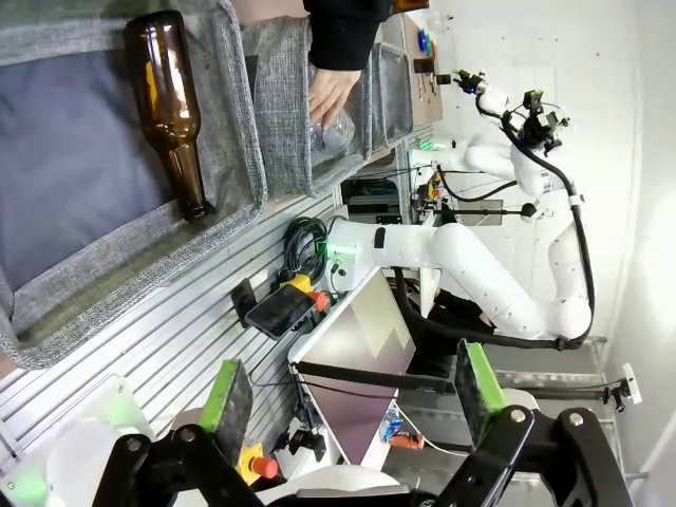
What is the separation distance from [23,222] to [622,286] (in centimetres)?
425.2

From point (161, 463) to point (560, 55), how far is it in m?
3.589

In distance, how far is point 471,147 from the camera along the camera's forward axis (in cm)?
204.4

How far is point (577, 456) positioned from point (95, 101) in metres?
0.360

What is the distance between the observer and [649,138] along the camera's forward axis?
236.1 cm

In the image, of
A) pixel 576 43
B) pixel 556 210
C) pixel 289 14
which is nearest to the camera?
pixel 289 14

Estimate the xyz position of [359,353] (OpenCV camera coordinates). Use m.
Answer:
(0.056, 0.259, 1.033)

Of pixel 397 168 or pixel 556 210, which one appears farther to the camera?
pixel 556 210

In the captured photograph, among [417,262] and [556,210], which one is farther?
[556,210]

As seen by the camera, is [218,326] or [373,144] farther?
[373,144]

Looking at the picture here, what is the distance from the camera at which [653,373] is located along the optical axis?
220.4 cm

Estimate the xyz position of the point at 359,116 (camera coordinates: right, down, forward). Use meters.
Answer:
(0.036, -0.253, 0.646)

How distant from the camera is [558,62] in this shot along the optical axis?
257.1 cm

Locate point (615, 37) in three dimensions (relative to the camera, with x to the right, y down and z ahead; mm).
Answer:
(2352, -1894, 2231)

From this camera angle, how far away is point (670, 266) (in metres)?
2.109

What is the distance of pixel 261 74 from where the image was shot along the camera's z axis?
376 millimetres

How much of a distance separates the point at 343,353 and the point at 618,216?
10.815ft

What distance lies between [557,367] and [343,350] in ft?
11.073

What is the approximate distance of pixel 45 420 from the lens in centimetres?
32.2

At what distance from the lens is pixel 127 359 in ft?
1.486

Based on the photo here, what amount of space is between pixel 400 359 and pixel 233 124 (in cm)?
104.9

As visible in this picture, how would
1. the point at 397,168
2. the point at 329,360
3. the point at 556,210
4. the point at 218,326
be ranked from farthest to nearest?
the point at 556,210 > the point at 397,168 > the point at 329,360 > the point at 218,326

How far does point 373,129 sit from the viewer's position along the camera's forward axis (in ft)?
2.324
